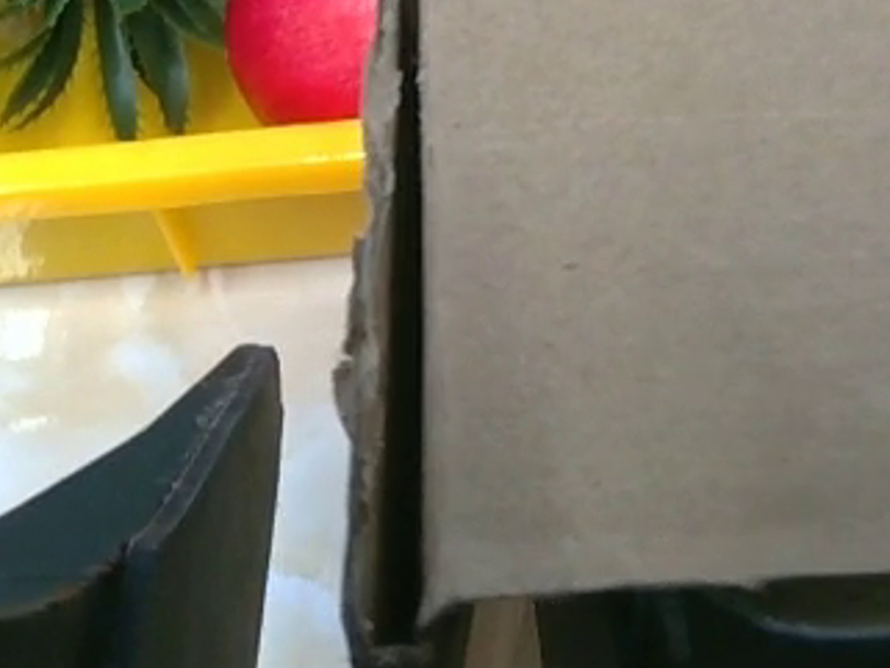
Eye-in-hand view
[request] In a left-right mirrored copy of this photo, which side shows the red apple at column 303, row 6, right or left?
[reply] right
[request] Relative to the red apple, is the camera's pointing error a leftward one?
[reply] no
